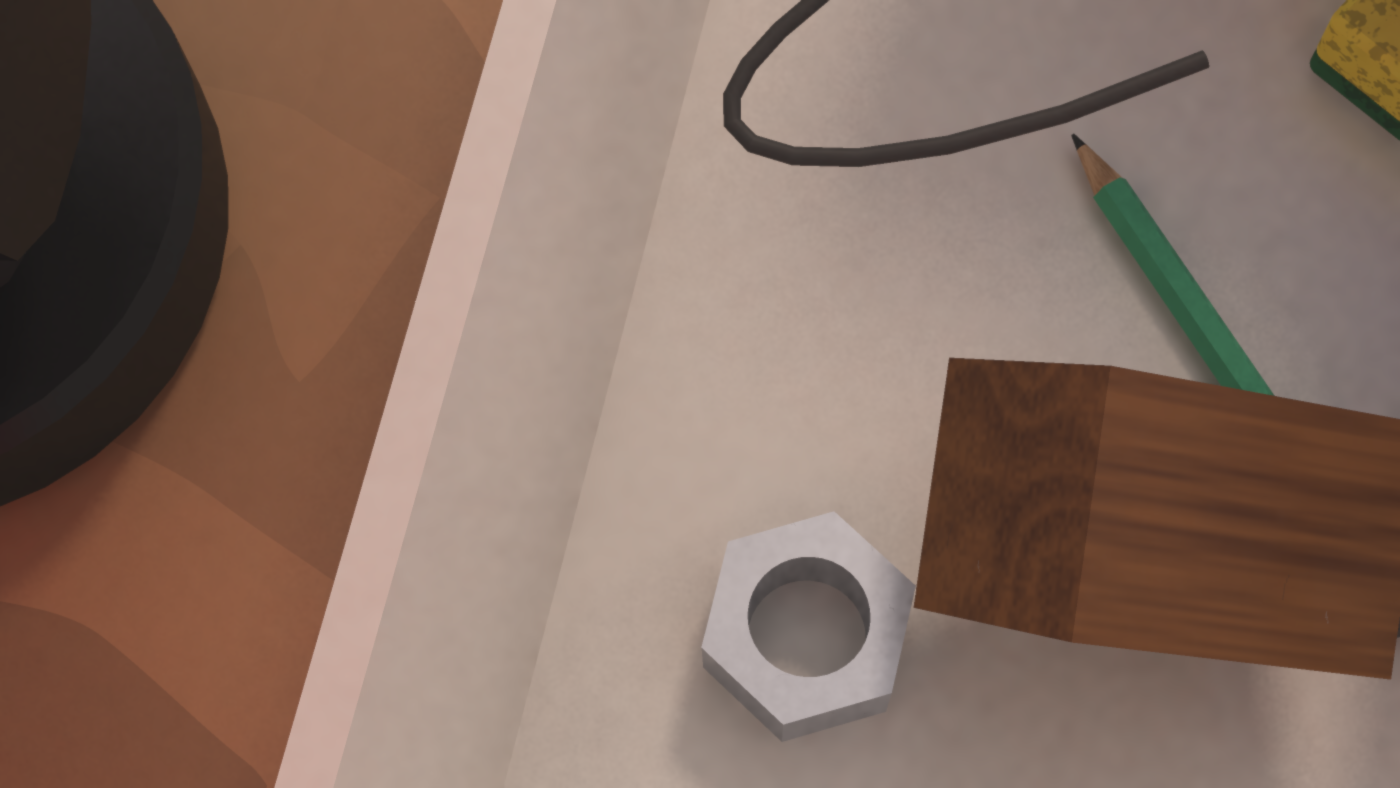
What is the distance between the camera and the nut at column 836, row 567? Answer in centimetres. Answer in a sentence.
The picture puts the nut at column 836, row 567 at a depth of 48.5cm.

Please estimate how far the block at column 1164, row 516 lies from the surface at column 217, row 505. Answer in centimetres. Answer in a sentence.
A string stretched from the block at column 1164, row 516 to the surface at column 217, row 505 would measure 20.4cm.

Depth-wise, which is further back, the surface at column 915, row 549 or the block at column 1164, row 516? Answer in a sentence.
Ranking the surface at column 915, row 549 and the block at column 1164, row 516 by depth, the farther comes out as the surface at column 915, row 549.

